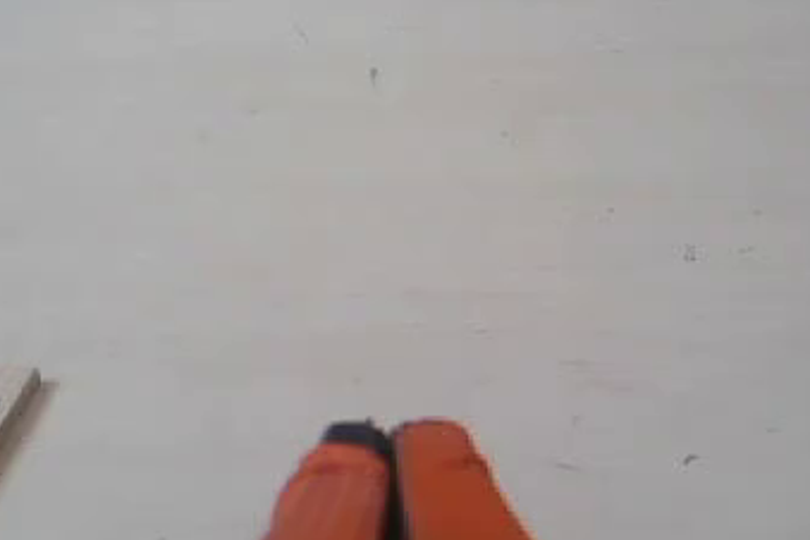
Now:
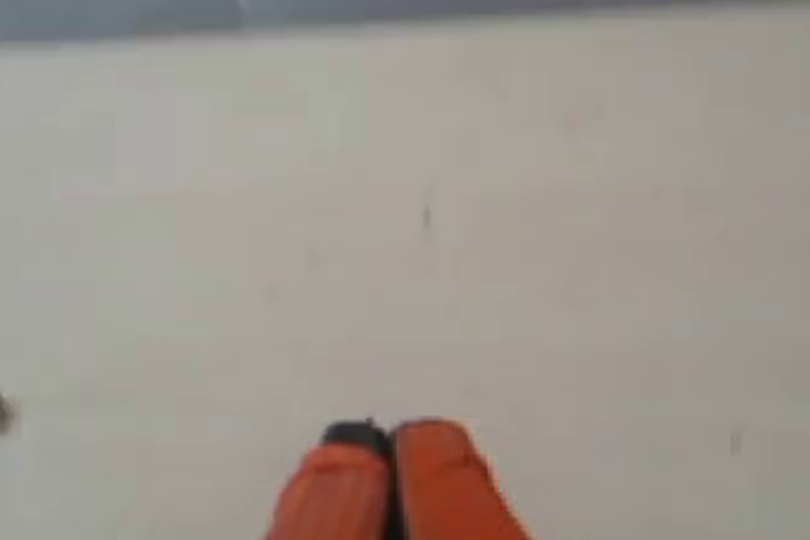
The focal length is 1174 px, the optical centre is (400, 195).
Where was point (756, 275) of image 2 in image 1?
[716, 113]
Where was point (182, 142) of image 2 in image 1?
[122, 10]
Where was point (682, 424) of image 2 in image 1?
[632, 239]
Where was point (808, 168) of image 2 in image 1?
[774, 23]
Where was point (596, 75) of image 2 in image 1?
out of view
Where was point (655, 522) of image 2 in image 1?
[599, 325]
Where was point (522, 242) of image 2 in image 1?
[471, 89]
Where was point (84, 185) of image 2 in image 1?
[15, 47]
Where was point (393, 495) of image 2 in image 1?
on the gripper
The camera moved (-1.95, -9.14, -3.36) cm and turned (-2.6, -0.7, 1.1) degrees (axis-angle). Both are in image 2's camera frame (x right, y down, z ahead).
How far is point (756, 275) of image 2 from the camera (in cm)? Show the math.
In image 1: (716, 113)
Lens distortion: small
Corrected for the turn = (716, 113) rotated by (2.6, 0.7, -1.1) degrees = (731, 53)
Shift in y = 53 − 275 = -222 px
Pixels from centre = 53 − 195 = -142 px
Depth = (focal length × move down − pixels from centre × move ahead) ÷ shift = (1174 × (-9.14) − (-142) × (-3.36)) ÷ (-222) = (-10730.36 − 477.12) ÷ (-222) = -11207.48 ÷ (-222) = 50.5 cm
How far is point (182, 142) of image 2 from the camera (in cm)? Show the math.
In image 1: (122, 10)
Lens distortion: small
Corrected for the turn = (122, 10) rotated by (2.6, 0.7, -1.1) degrees = (131, -39)
Shift in y = -39 − 142 = -181 px
Pixels from centre = -39 − 195 = -234 px
Depth = (focal length × move down − pixels from centre × move ahead) ÷ shift = (1174 × (-9.14) − (-234) × (-3.36)) ÷ (-181) = (-10730.36 − 786.24) ÷ (-181) = -11516.6 ÷ (-181) = 63.6 cm
